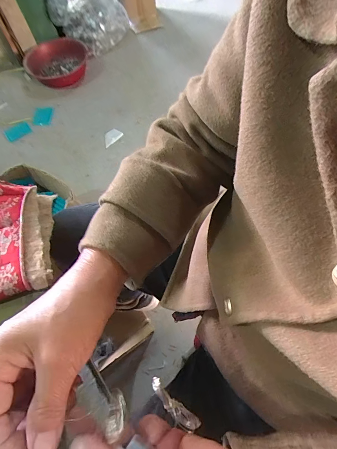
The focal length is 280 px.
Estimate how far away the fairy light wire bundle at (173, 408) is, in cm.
26.1
